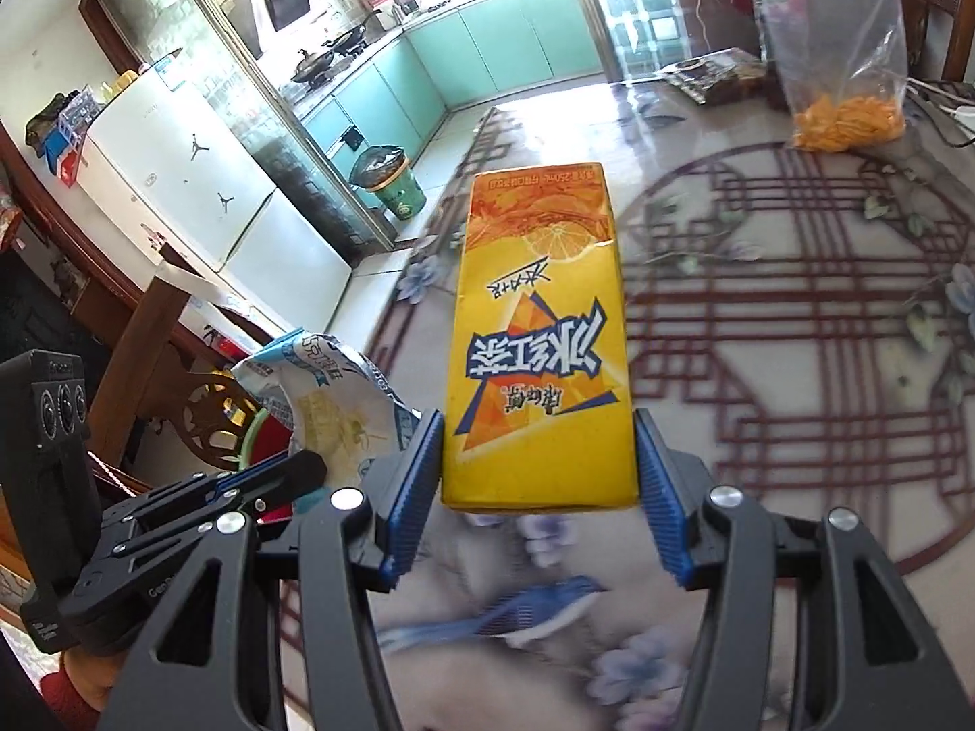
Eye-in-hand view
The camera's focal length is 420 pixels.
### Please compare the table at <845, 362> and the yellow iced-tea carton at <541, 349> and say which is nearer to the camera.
yellow iced-tea carton

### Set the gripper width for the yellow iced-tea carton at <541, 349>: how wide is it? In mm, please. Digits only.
54

